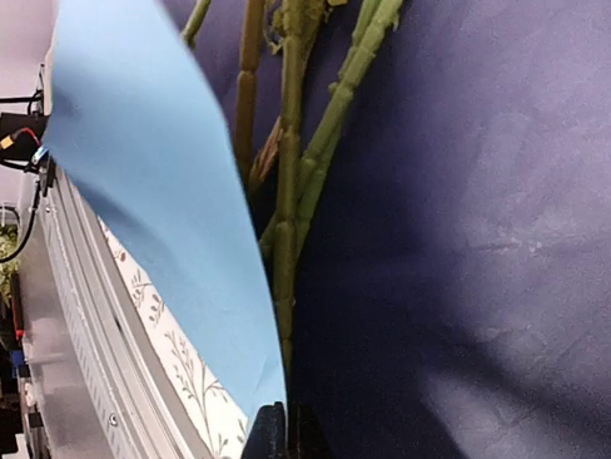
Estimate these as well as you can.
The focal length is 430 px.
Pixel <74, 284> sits 341 mm from the camera.
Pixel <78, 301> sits 329 mm from the camera.
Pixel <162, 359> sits 208 mm from the camera.
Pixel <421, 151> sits 101 mm from the camera.
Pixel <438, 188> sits 98 mm from the camera.
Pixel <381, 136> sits 110 mm from the camera.
